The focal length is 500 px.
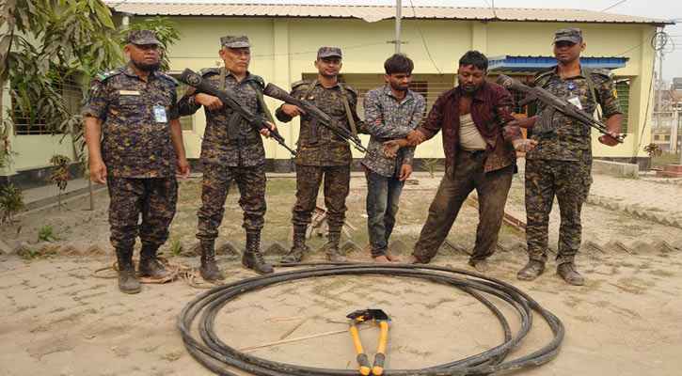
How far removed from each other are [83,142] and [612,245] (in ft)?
23.5

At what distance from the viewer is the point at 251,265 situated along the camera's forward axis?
446 centimetres

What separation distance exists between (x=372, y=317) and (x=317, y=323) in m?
0.40

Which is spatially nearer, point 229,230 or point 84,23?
point 84,23

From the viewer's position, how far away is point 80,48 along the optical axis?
4.78 metres

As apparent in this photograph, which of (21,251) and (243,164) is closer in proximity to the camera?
(243,164)

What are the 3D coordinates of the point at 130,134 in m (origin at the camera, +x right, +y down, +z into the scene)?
(-1.59, -0.40, 3.76)

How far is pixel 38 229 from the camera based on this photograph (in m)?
6.46

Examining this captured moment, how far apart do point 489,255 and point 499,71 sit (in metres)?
11.5

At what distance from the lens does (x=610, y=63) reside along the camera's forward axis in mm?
13711

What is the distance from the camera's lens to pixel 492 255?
4.88m

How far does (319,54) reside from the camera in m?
4.37

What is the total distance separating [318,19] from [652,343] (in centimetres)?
1248

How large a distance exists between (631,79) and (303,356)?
1583cm

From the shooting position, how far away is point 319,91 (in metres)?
4.58

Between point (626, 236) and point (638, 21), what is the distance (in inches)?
427

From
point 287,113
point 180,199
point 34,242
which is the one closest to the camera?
point 287,113

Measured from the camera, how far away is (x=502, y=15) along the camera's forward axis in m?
15.2

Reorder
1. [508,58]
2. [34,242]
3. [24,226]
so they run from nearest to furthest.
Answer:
[34,242] < [24,226] < [508,58]

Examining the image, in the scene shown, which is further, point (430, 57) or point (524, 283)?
point (430, 57)

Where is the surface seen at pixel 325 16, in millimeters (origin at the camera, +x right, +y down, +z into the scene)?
(-429, -4608, 13359)

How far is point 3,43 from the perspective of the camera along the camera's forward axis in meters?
4.47

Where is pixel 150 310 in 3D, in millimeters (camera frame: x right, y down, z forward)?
(-1352, 873, 3541)
